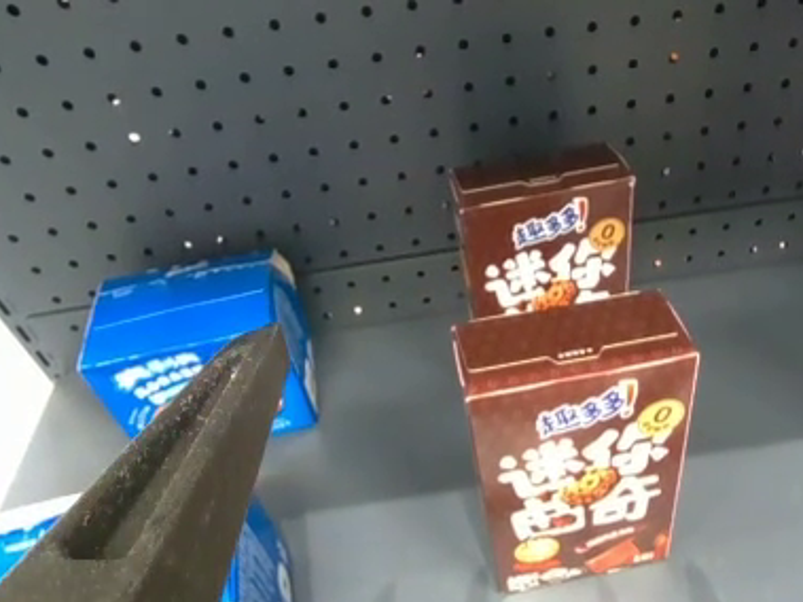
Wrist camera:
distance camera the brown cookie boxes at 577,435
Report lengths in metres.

Looks like 0.300 m.

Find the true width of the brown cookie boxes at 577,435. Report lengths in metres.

Around 0.096 m, I'd say.

